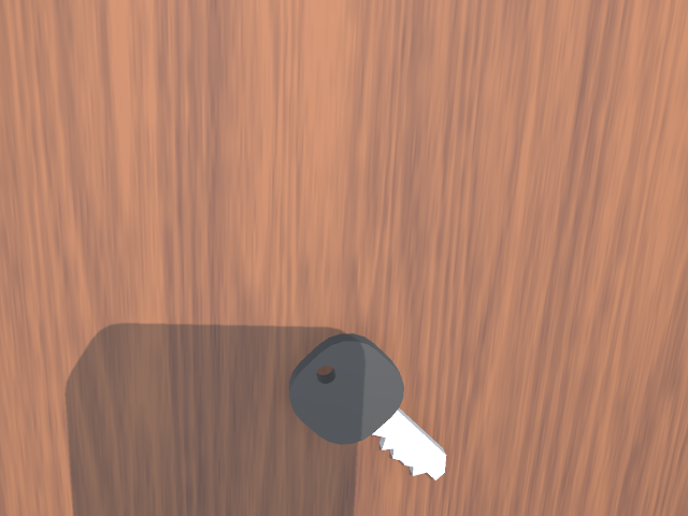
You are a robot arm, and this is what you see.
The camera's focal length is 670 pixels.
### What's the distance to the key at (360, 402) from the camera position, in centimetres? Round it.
14cm

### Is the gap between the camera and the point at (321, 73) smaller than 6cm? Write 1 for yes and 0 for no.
0

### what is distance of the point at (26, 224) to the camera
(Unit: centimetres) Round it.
12cm

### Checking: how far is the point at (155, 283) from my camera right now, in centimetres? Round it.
13cm

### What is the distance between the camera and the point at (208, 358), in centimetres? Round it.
13cm

